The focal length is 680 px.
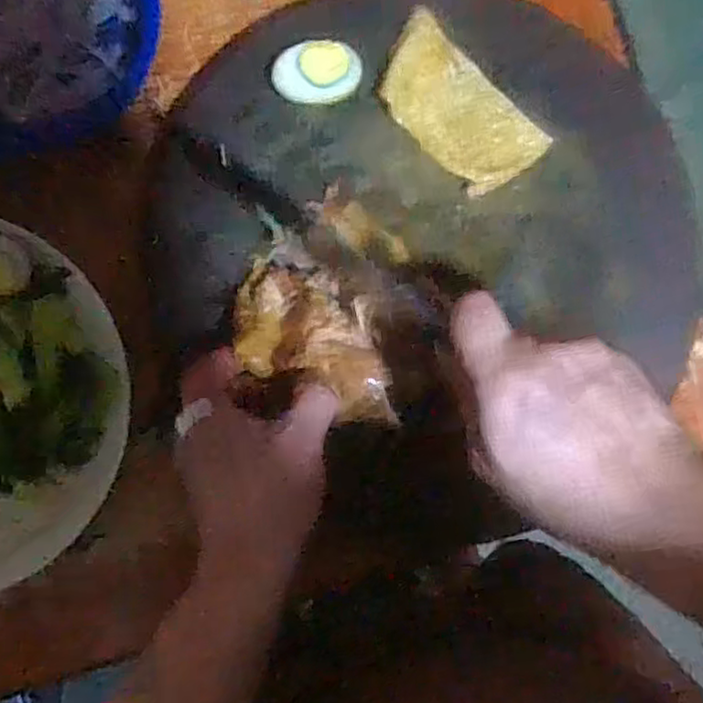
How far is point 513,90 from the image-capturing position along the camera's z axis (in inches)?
18.02

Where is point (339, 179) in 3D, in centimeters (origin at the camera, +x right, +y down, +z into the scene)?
(-0.8, -11.2, 44.5)

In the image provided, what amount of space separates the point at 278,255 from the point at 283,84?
10.6 centimetres

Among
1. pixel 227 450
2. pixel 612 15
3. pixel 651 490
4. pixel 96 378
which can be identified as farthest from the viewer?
pixel 612 15

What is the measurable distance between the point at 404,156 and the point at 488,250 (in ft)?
0.274

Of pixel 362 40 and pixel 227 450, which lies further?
pixel 362 40

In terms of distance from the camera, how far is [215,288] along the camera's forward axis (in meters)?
0.443

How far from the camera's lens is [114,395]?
441 mm

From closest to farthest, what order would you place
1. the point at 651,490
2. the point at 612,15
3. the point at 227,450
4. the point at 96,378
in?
the point at 651,490 → the point at 227,450 → the point at 96,378 → the point at 612,15

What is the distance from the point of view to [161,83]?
1.563 ft

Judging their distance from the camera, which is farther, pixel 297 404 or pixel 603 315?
pixel 603 315

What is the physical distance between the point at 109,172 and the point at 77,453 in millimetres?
188

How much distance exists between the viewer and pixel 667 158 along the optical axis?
0.464 m

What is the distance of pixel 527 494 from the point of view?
283 millimetres

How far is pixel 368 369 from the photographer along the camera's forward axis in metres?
0.411

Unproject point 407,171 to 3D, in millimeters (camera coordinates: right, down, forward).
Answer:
(37, -119, 450)

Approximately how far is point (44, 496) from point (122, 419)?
0.231 ft

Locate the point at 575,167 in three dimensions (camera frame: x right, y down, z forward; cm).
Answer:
(14.9, -12.2, 45.4)

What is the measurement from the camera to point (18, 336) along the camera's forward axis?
0.424m

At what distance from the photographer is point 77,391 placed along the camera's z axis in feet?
1.433

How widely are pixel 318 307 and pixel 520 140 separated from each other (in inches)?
7.01

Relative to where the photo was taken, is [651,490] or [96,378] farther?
[96,378]

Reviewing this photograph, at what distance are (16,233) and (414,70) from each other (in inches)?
10.81
